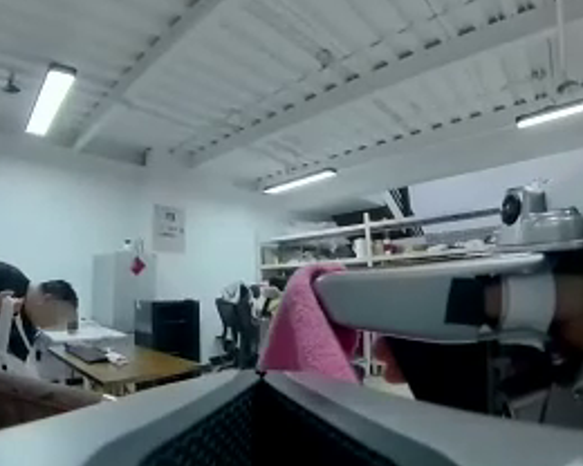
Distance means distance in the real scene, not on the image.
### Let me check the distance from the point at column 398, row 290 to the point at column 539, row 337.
2.7 inches

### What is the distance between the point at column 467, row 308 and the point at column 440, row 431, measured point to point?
3.1 inches

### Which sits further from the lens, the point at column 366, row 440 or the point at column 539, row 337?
The point at column 539, row 337

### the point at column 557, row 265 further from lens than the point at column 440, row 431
Yep

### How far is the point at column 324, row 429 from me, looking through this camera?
3.1 inches

